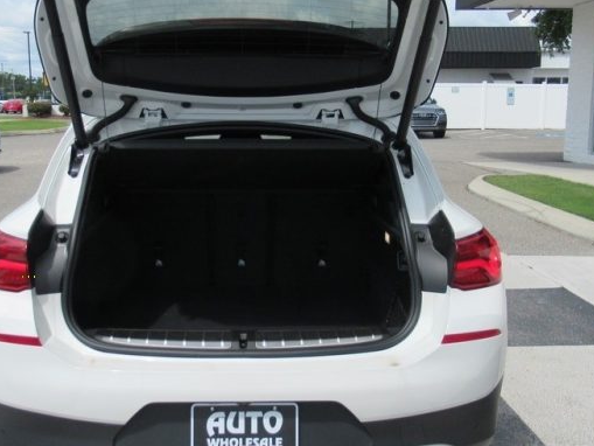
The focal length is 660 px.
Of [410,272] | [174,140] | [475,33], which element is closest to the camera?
[410,272]

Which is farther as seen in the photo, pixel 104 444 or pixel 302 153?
pixel 302 153

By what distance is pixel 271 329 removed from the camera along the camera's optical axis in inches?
99.1

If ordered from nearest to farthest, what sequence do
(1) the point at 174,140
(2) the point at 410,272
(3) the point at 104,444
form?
(3) the point at 104,444 → (2) the point at 410,272 → (1) the point at 174,140

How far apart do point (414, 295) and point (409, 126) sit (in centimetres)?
78

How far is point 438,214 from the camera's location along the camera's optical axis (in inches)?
98.0

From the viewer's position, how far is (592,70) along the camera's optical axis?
15353mm

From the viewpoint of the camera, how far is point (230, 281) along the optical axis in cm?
347

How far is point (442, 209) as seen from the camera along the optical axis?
98.9 inches

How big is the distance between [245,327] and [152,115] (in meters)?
0.99

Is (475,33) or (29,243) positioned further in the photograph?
(475,33)

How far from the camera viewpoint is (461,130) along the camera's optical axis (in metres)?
30.6

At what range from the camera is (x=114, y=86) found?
9.04ft

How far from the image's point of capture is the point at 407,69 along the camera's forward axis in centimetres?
282

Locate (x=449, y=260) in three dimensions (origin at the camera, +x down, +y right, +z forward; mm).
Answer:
(128, 514, 2280)

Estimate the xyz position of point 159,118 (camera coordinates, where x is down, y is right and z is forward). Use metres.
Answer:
(-0.45, -0.59, 2.83)

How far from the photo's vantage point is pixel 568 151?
16106 mm

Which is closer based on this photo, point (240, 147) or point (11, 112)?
point (240, 147)

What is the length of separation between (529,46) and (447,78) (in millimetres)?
5351

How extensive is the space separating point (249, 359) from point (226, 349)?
0.09 metres

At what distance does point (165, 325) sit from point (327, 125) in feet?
3.66

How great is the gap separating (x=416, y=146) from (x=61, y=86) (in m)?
1.51

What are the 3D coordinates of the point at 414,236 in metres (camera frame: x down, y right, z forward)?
(0.05, 0.42, 2.43)
